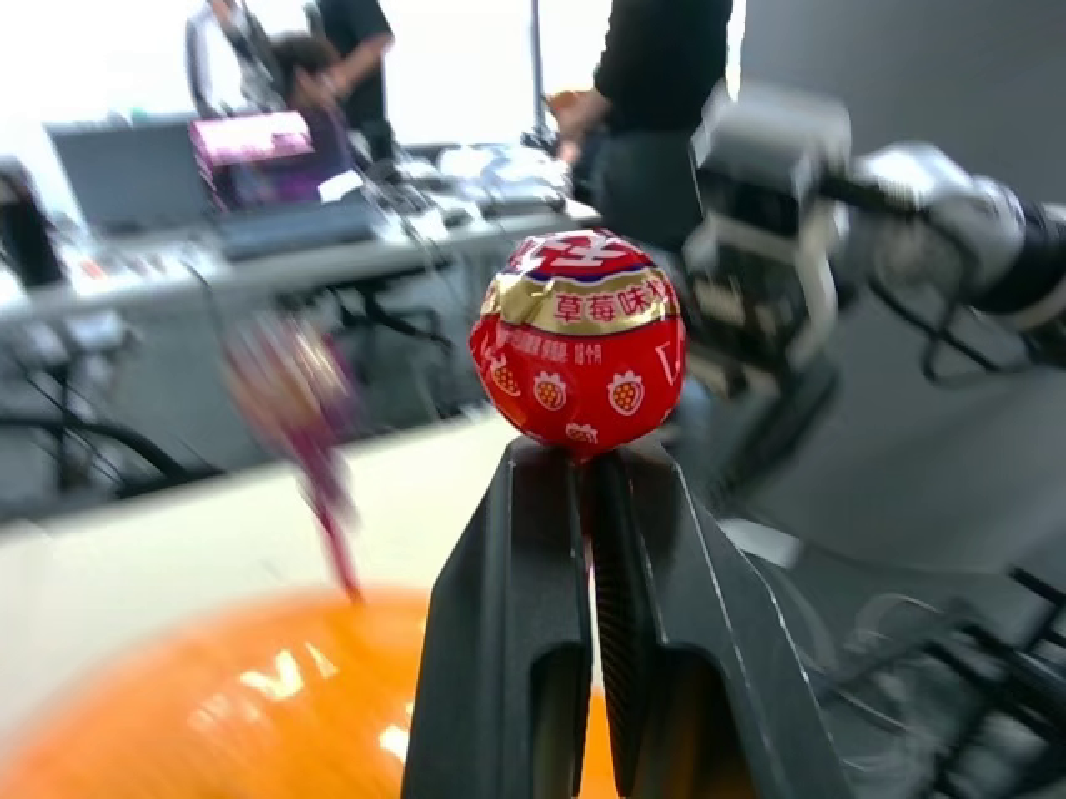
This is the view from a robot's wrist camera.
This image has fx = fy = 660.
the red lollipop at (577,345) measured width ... 2.9 cm
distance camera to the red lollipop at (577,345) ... 8.0 cm
